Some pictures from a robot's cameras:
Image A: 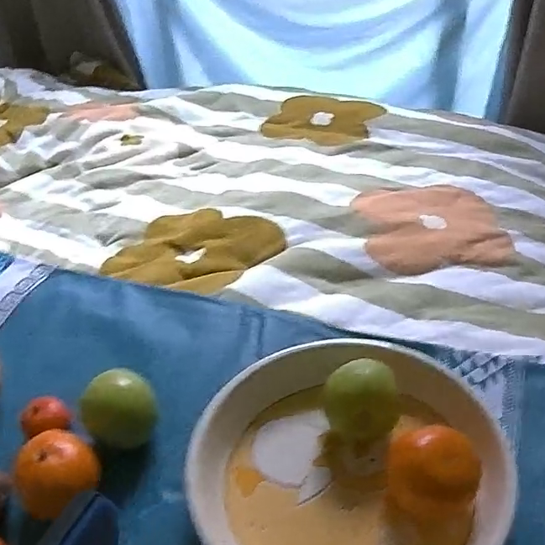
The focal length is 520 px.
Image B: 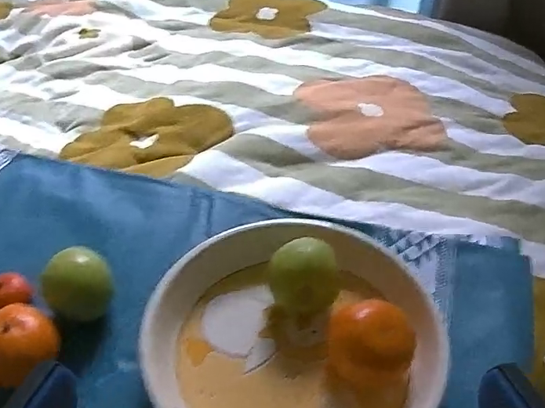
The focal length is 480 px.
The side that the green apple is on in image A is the left.
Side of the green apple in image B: left.
